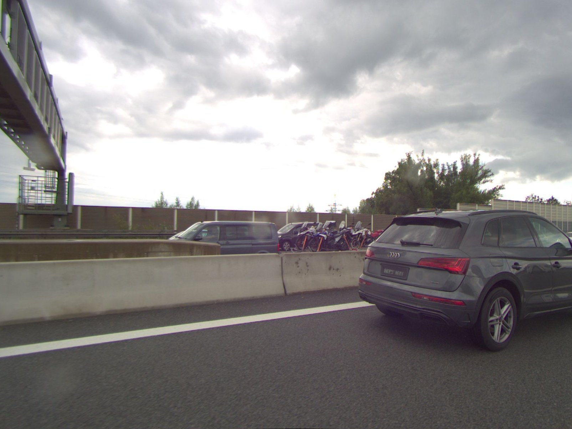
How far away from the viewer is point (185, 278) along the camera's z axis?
6.19 meters

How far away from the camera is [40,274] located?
5.22m

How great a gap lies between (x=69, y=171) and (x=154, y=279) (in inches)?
1052

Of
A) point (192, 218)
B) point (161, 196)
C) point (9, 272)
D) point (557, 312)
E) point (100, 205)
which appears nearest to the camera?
point (9, 272)

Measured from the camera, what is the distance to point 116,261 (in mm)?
5662

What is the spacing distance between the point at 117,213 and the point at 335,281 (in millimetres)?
33595

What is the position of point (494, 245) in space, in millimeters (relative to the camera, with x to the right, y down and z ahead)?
(2514, 353, 4143)

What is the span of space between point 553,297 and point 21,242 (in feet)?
27.9

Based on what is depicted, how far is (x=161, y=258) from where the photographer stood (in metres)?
5.99

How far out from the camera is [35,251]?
6.40m

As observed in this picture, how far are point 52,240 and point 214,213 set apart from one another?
30077mm

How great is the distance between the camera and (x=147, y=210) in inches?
1331

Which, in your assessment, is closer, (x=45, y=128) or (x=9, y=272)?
(x=9, y=272)

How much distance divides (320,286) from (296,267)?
26 centimetres

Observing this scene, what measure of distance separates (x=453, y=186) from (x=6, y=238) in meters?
82.9

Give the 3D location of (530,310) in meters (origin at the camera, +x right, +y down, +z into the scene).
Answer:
(3.18, 1.20, 4.45)

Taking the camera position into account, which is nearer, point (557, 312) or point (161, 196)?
point (557, 312)

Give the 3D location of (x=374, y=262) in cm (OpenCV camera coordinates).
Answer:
(83, 43, 328)

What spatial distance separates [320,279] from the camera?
297 cm

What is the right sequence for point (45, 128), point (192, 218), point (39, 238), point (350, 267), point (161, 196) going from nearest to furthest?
point (350, 267) < point (39, 238) < point (45, 128) < point (192, 218) < point (161, 196)

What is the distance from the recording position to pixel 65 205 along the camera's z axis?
28821 millimetres

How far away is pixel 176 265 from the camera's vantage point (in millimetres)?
6095

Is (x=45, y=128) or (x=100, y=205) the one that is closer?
(x=45, y=128)
